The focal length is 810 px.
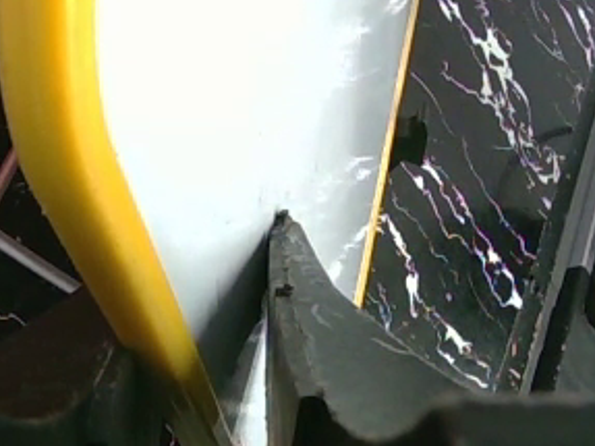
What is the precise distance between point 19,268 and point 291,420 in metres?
0.19

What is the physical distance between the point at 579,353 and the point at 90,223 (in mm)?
468

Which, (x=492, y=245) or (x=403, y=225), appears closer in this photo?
(x=403, y=225)

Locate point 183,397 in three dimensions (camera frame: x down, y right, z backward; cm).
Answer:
(2.2, -1.5, -10.5)

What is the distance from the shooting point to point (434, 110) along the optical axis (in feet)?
1.48

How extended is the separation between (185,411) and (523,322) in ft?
1.28

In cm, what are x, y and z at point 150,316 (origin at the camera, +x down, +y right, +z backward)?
(1.0, -1.6, -9.0)

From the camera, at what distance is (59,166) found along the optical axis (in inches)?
2.64

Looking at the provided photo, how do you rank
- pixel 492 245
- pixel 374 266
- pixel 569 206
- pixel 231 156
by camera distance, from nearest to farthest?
1. pixel 231 156
2. pixel 374 266
3. pixel 492 245
4. pixel 569 206

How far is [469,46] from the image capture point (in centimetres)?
49.8

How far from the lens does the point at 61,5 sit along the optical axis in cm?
6.2

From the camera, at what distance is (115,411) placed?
77 mm

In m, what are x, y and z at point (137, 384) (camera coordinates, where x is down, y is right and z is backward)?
(0.019, -0.019, -0.097)

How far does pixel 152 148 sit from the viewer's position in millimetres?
87

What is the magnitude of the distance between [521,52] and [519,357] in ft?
0.69

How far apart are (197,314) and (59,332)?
19 millimetres

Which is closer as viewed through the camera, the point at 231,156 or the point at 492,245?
the point at 231,156

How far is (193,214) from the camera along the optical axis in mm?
102

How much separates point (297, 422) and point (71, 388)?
0.02m

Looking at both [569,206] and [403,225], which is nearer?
[403,225]

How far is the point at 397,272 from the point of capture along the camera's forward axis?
39.6 cm

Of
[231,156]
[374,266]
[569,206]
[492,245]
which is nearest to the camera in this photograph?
[231,156]

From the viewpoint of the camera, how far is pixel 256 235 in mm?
136
